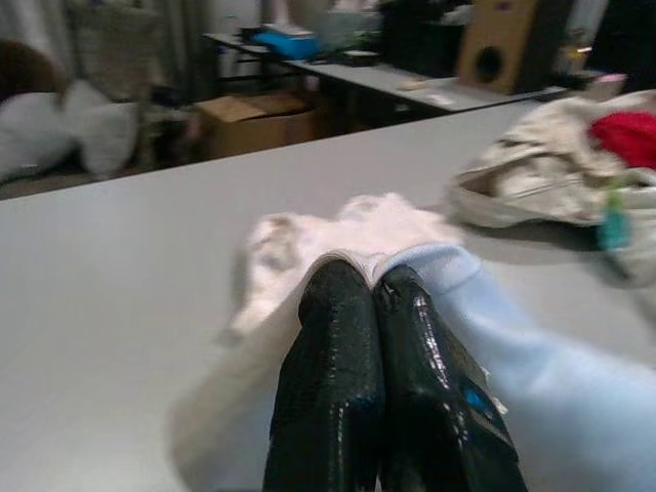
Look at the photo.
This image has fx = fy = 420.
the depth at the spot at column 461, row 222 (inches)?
24.1 inches.
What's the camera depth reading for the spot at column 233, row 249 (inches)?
19.9 inches.
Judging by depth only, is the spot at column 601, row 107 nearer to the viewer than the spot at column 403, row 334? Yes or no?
No.
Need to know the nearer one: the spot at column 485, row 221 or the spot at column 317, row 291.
The spot at column 317, row 291.
